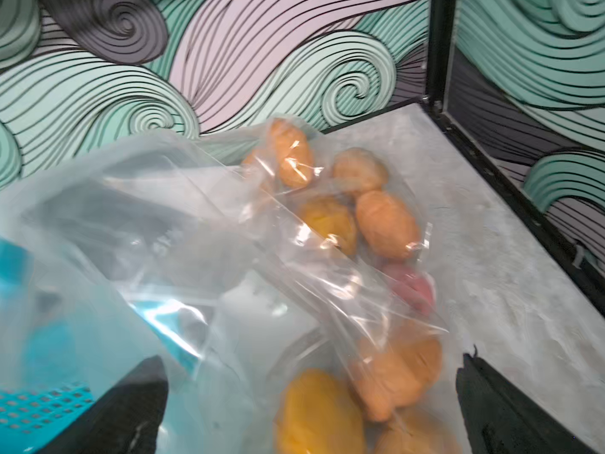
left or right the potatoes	right
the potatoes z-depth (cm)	30.6
